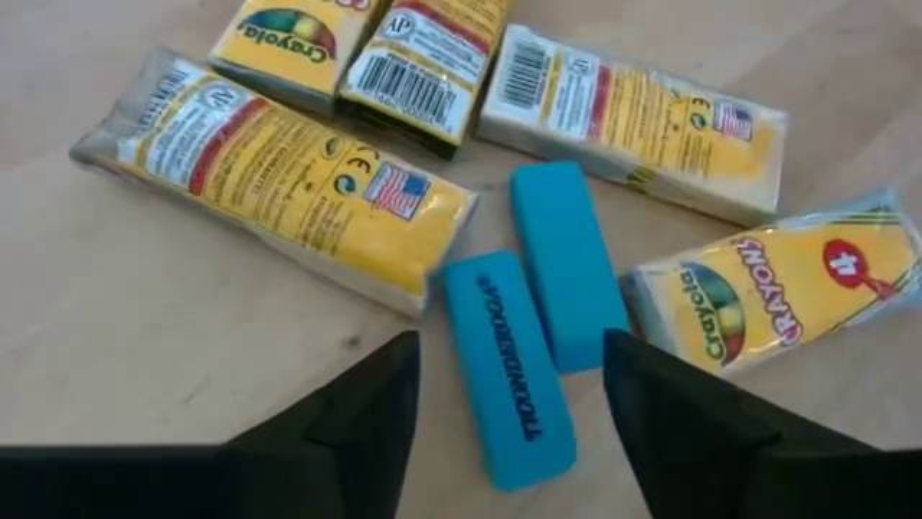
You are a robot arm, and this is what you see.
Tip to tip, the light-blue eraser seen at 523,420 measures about 0.053 m.
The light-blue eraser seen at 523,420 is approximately 0.021 m in width.
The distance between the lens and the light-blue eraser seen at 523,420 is 0.106 m.
